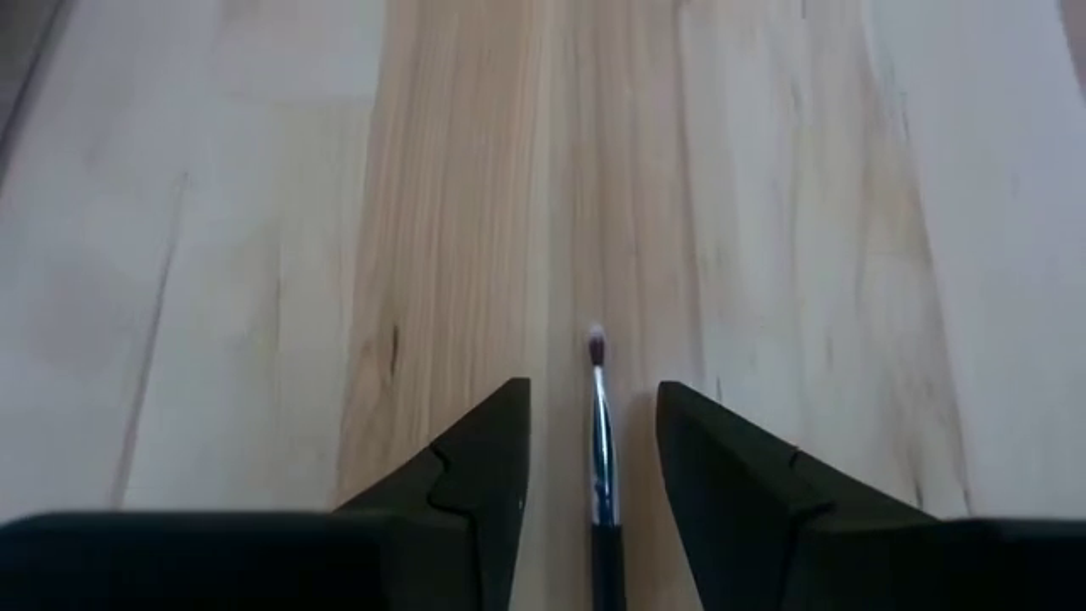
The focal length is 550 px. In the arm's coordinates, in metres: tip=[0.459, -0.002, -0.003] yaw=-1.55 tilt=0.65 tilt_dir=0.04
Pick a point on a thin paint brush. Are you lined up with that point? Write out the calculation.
Thin paint brush: pixel (598, 445)
Going straight down, the gripper lands at: (593, 406)
Error right in the picture ~ 0.001 m
Error up in the picture ~ -0.008 m
Picture right, in the arm's axes = (cos(yaw), sin(yaw)) = (cos(-1.55), sin(-1.55)) = (0.021, -1.000)
Picture up, in the arm's axes = (-sin(yaw), cos(yaw)) = (1.000, 0.021)
Move = error right * picture right + error up * picture up = 0.001 * (0.021, -1.000) + (-0.008) * (1.000, 0.021) = (-0.008, -0.001) m
Target = tip + move = (0.459, -0.002) + (-0.008, -0.001) = (0.451, -0.003) m
Length of the move = sqrt((-0.008)**2 + (-0.001)**2) = 0.008 m
Lined up (within 0.02 m)? 0.008 < 0.02, so yes
